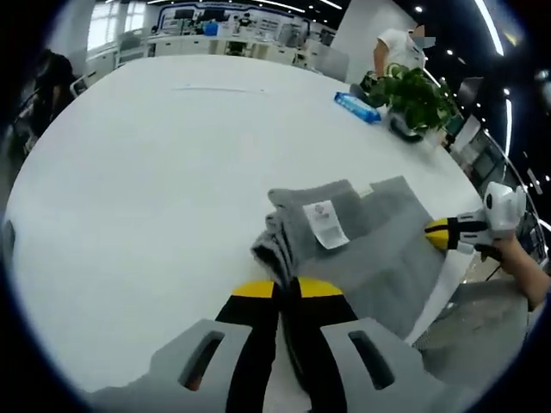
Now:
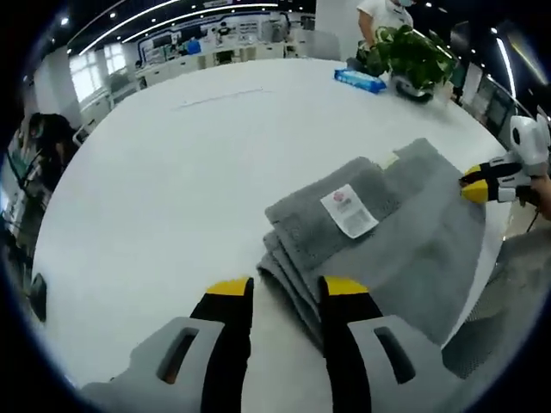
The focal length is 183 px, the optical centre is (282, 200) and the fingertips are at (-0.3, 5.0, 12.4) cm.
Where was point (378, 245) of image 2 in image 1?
[345, 261]
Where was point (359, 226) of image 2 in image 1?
[333, 240]
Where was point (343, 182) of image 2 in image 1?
[326, 198]
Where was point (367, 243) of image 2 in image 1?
[336, 257]
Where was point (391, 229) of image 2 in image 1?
[358, 250]
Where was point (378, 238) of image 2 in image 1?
[346, 255]
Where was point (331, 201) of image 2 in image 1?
[313, 211]
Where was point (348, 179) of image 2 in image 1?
[330, 196]
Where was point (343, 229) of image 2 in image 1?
[320, 239]
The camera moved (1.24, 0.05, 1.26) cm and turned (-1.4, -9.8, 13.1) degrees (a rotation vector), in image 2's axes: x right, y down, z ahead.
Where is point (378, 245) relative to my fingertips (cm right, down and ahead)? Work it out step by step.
In image 1: (345, 261)
Lens distortion: too large to triangulate
Depth by eye ≈ 12.8 cm
Right of the camera ≈ 7.6 cm
Down from the camera ≈ 3.6 cm
From the fingertips = (right, down, depth) - fingertips = (7.6, 3.6, 12.8) - (-0.3, 5.0, 12.4) = (7.9, -1.4, 0.4) cm
Between the fingers? no
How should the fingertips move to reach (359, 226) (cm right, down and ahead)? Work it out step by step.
In image 1: (333, 240)
Lens distortion: too large to triangulate
Depth by eye ≈ 13.6 cm
Right of the camera ≈ 6.1 cm
Down from the camera ≈ 2.1 cm
From the fingertips = (right, down, depth) - fingertips = (6.1, 2.1, 13.6) - (-0.3, 5.0, 12.4) = (6.4, -2.9, 1.2) cm
Between the fingers? no
